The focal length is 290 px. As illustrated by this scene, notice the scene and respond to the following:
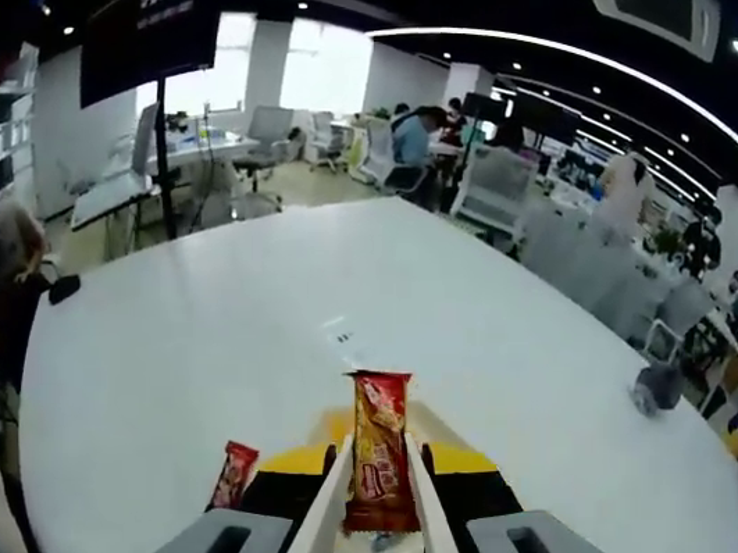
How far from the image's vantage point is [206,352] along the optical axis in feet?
1.212

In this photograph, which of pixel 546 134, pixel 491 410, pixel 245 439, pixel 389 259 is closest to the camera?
pixel 245 439

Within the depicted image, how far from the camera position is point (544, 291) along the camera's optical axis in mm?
682

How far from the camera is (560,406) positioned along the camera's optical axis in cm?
37.1

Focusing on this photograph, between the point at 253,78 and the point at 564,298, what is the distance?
494.8cm

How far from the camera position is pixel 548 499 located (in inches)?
9.38

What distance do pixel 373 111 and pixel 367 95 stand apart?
148.6cm

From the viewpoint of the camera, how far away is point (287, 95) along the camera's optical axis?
4.098 m

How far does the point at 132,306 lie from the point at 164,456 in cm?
31.0

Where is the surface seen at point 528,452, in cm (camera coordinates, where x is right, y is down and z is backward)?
(21.6, 23.2, -30.1)

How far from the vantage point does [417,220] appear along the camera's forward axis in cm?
90.8

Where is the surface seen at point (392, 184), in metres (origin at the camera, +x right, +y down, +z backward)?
(0.185, -0.749, -2.291)

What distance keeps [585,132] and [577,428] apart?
675.4cm

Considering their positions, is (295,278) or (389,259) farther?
(389,259)

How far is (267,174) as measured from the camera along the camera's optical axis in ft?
12.281

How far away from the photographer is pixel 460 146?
3731 millimetres

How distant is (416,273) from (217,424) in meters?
0.487

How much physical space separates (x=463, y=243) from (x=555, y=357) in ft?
1.439

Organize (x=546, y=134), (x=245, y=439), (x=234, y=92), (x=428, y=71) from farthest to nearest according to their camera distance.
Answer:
(x=428, y=71) → (x=234, y=92) → (x=546, y=134) → (x=245, y=439)

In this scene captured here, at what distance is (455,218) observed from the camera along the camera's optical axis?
2004 mm

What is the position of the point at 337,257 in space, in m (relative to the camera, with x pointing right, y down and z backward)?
(-0.069, -0.041, -0.636)

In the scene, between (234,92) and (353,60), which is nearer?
(234,92)

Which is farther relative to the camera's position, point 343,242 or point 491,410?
point 343,242
